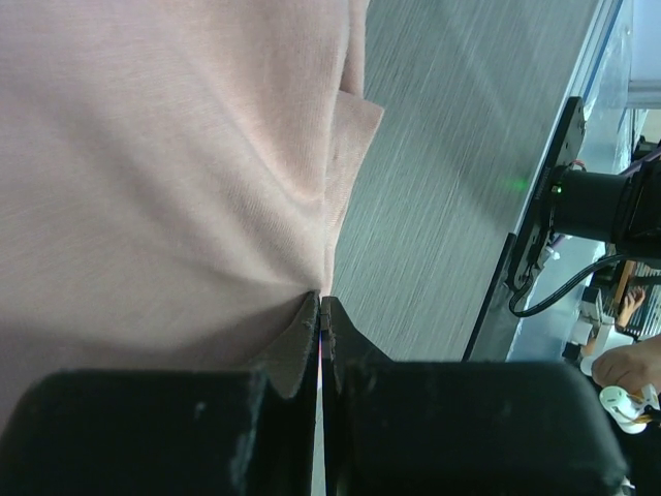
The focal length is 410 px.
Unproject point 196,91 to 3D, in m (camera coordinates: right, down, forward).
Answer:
(-0.034, -0.040, 0.102)

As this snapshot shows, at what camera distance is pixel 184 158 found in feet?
0.34

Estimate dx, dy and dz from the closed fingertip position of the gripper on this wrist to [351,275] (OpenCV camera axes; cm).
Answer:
(1.3, -0.7, 4.1)

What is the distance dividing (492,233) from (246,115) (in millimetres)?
257

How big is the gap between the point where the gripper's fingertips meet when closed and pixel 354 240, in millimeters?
45

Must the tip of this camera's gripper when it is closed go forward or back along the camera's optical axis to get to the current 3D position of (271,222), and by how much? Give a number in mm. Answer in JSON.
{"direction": "back", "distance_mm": 23}

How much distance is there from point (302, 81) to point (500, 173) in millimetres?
227

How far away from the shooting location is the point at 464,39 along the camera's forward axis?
0.22 meters

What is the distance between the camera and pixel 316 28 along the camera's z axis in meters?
0.12

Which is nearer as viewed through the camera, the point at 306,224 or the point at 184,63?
the point at 184,63

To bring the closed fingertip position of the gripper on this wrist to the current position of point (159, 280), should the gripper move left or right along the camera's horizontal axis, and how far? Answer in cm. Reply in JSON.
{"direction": "left", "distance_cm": 4.6}

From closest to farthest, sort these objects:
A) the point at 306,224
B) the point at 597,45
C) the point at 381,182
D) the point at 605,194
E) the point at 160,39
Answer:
the point at 160,39
the point at 306,224
the point at 381,182
the point at 605,194
the point at 597,45

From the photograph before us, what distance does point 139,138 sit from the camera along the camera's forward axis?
0.318ft

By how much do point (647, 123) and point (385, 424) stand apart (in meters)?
1.06

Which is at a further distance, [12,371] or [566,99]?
[566,99]

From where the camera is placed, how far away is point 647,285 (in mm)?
2487

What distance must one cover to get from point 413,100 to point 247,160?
111 mm

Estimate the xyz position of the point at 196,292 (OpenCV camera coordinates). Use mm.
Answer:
(-40, 13, 121)

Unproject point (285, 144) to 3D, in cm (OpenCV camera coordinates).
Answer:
(-1.4, -3.3, 12.7)

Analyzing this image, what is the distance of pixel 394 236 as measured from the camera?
0.21 m

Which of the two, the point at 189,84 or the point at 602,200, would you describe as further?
the point at 602,200

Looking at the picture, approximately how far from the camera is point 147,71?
0.304ft

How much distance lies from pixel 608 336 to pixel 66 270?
3.835ft

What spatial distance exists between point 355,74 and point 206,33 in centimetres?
5.5

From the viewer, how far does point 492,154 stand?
0.928 ft

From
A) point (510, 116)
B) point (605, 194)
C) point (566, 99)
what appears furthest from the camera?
point (566, 99)

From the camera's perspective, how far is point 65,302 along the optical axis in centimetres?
10.2
